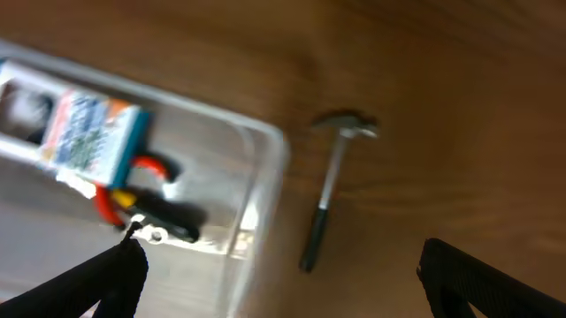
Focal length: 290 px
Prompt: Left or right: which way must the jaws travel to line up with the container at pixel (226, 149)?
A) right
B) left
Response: B) left

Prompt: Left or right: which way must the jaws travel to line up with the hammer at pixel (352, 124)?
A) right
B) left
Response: A) right

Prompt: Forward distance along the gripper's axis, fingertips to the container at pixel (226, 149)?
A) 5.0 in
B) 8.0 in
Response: B) 8.0 in

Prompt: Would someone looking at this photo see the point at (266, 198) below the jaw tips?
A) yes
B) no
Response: B) no

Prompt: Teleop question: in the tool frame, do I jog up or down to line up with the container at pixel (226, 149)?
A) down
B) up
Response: A) down

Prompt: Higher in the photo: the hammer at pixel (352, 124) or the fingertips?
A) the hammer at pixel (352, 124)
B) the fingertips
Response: A) the hammer at pixel (352, 124)

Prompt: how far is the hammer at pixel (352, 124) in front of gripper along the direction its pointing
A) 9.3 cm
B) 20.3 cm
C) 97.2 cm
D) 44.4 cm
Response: B) 20.3 cm

